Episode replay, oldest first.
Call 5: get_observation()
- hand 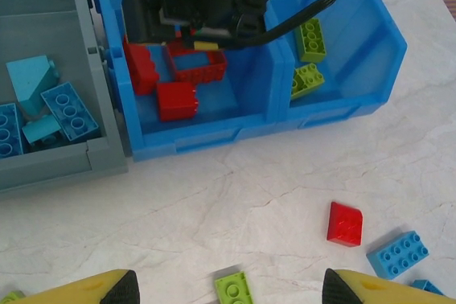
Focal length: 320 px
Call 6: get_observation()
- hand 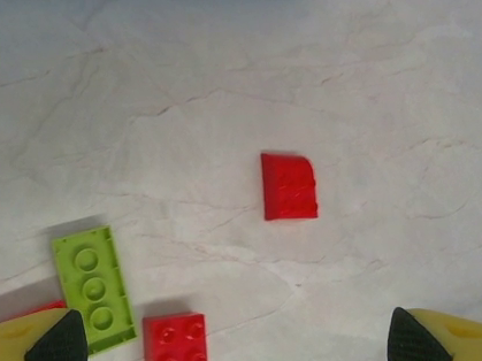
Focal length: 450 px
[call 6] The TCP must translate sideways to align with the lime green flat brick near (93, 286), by 7.6 cm to the left.
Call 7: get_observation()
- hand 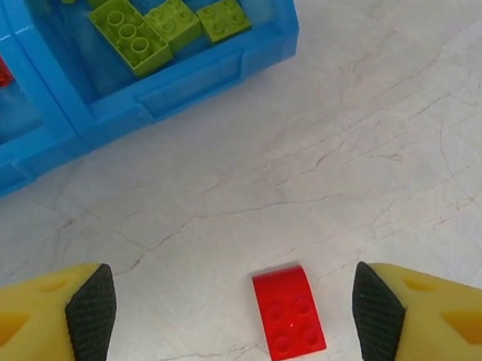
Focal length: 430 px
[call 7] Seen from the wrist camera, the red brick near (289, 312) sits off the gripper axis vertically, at 13.0 cm down.
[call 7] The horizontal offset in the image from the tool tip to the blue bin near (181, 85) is 3.0 cm to the left.
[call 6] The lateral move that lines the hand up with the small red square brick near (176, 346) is 3.2 cm to the left.
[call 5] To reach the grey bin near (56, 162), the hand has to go left.
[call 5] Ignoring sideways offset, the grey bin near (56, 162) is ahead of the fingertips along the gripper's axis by 18.0 cm.
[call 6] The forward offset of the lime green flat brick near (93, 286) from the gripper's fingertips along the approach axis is 12.0 cm.
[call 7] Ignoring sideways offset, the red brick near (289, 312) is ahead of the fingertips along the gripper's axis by 10.4 cm.
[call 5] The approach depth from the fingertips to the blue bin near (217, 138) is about 24.5 cm.
